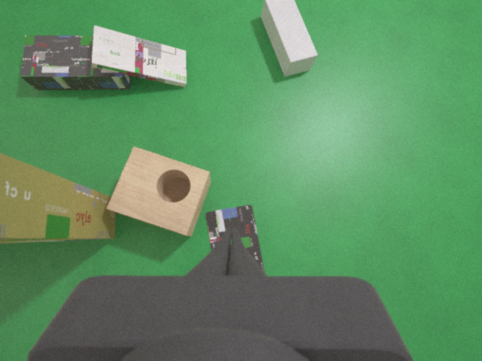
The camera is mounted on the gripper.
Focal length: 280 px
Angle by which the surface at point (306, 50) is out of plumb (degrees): 90 deg
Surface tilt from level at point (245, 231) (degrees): 0 deg
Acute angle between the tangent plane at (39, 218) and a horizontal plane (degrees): 90 deg
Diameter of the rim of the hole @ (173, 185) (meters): 0.032m
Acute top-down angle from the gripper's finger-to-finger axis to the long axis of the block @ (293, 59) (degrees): 71 deg
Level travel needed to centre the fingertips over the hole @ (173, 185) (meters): 0.069m
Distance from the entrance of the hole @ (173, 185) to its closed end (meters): 0.037m
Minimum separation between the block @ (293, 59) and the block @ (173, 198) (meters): 0.168m
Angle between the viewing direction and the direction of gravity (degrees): 13 deg
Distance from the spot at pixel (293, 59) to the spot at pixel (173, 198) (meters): 0.213m
